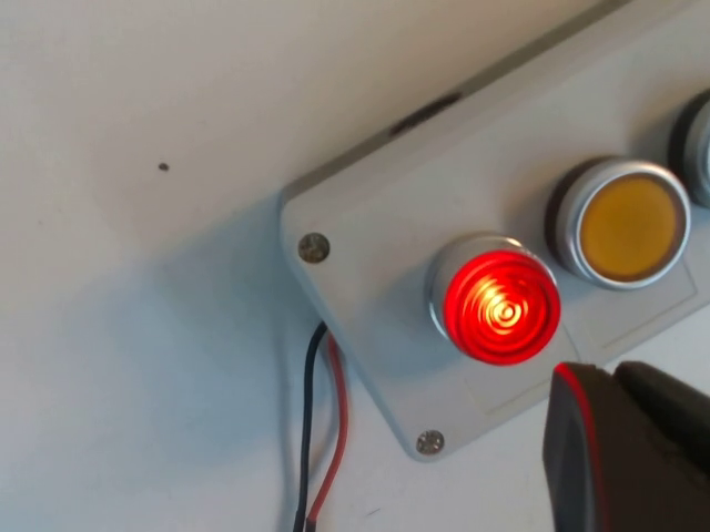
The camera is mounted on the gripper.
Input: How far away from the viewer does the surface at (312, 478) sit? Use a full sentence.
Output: The range from the camera to the surface at (312, 478) is 23.4 centimetres.
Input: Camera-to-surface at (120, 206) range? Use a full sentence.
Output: From the viewpoint of this photo, the surface at (120, 206) is 20.4 centimetres away.
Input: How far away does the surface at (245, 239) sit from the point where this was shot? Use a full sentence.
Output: From the look of it, the surface at (245, 239) is 21.1 centimetres from the camera.
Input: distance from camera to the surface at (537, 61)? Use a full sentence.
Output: From the viewpoint of this photo, the surface at (537, 61) is 15.0 centimetres away.
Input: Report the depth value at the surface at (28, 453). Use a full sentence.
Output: From where the picture was taken, the surface at (28, 453) is about 21.9 centimetres away.
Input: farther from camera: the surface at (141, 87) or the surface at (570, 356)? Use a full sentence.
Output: Of the pair the surface at (141, 87) and the surface at (570, 356), the one farther out is the surface at (141, 87).
